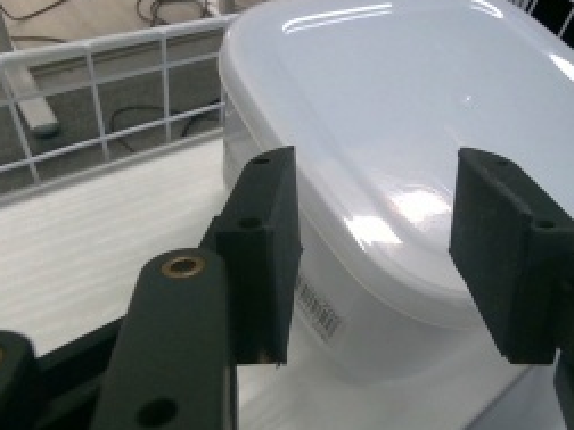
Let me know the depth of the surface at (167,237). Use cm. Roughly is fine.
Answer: 42
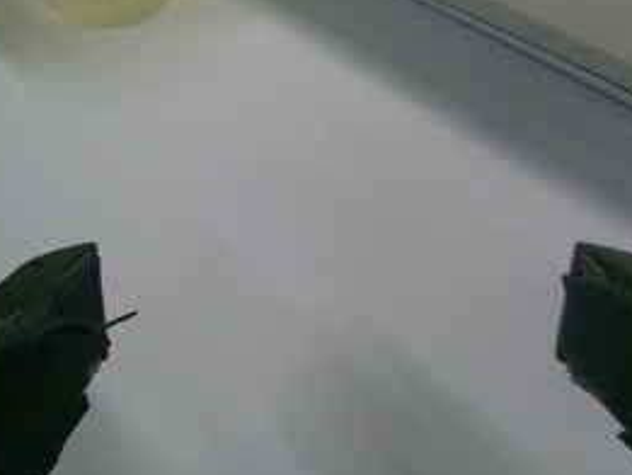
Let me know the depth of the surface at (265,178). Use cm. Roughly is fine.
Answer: 18
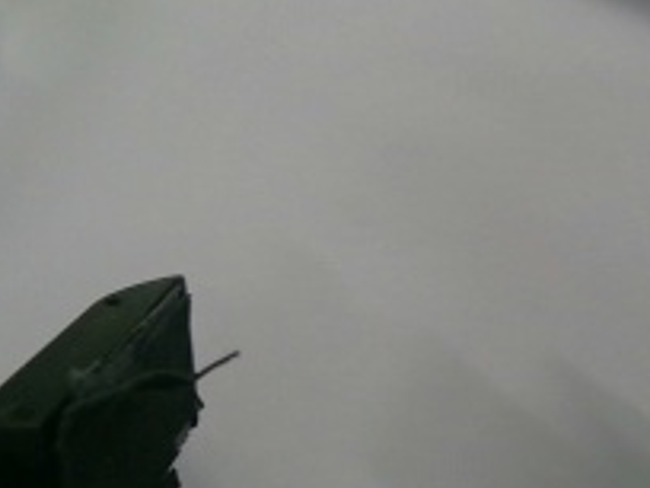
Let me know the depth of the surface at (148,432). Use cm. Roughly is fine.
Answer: 8
